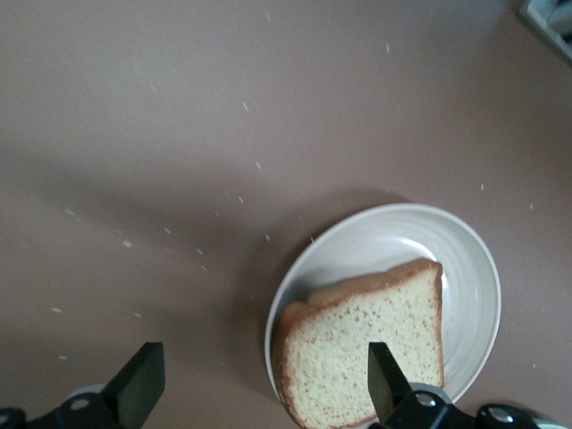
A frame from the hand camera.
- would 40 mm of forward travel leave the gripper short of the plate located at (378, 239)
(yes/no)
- Yes
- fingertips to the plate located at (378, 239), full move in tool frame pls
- You'd move 79 mm to the right, 37 mm up and 106 mm forward.
